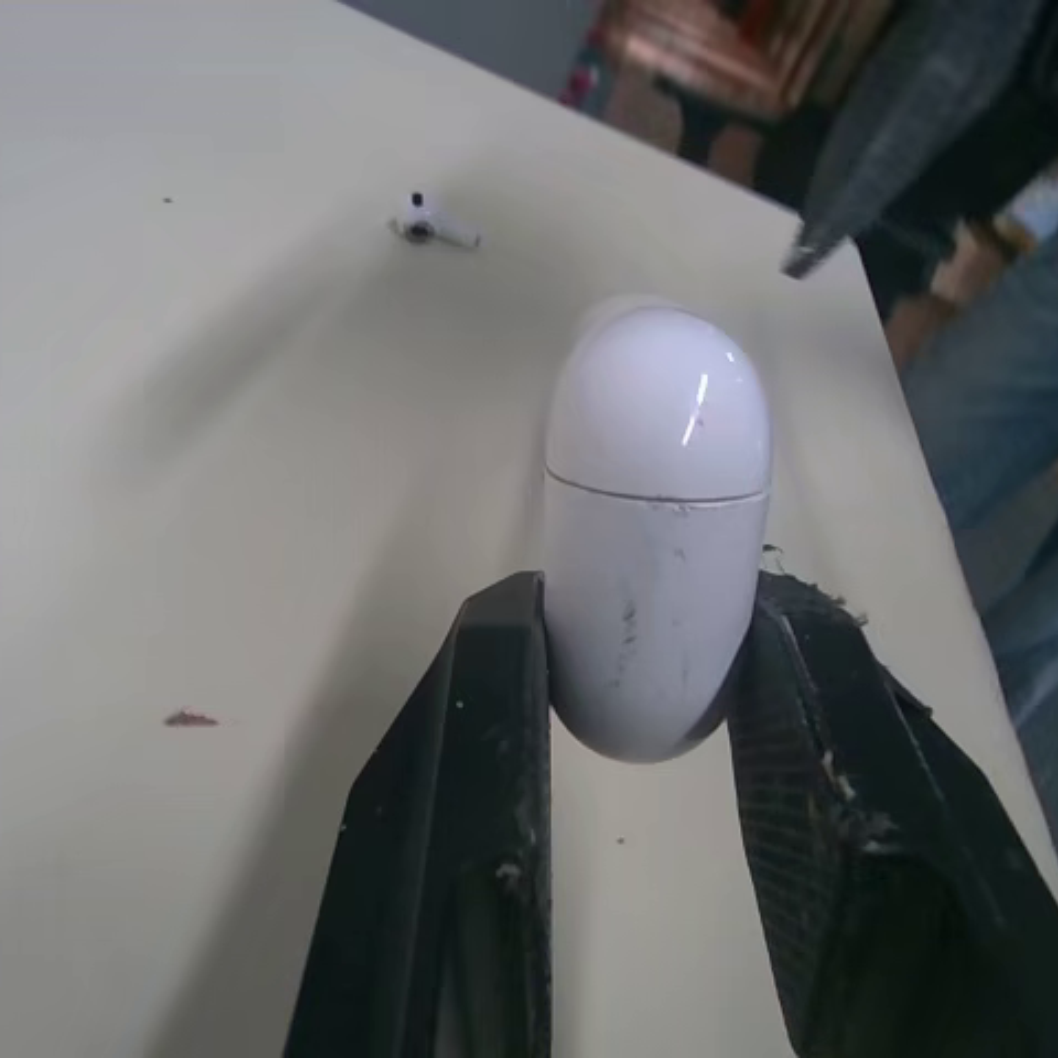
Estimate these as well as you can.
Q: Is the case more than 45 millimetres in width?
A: No.
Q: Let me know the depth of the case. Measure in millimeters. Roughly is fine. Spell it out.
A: Seventy-three millimetres.
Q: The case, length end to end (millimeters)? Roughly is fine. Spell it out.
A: Forty-two millimetres.
